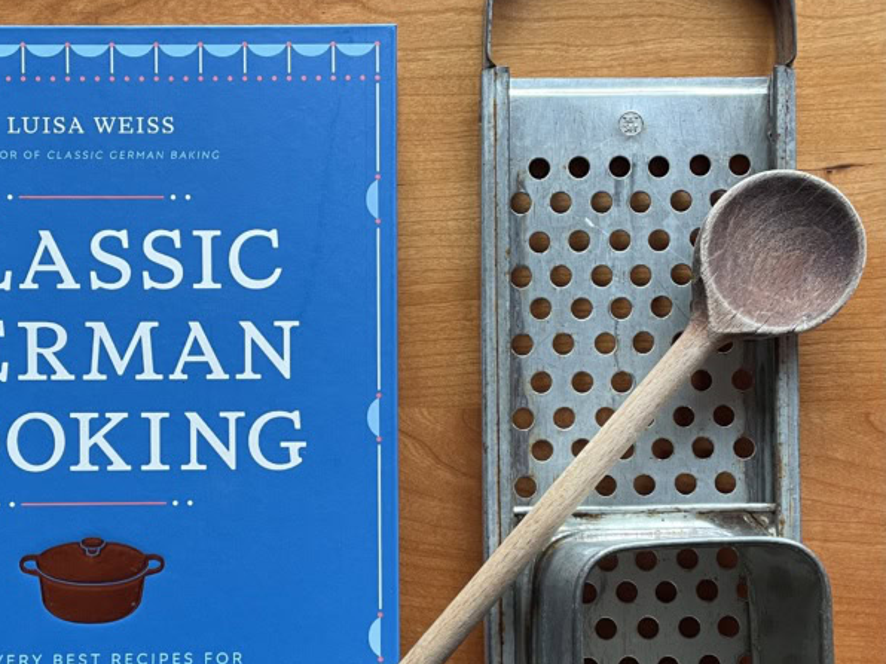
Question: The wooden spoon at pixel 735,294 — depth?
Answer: Somewhere near 50.4 cm.

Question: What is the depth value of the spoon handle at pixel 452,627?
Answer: Roughly 48.7 cm from the viewpoint.

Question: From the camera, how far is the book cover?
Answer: Approximately 51.2 cm.

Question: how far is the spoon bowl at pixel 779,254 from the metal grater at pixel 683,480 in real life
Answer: Looks like 8.1 cm.

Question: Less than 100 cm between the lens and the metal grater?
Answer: yes

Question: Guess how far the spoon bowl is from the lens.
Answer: 50.7 cm, roughly.

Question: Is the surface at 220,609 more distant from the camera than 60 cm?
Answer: no

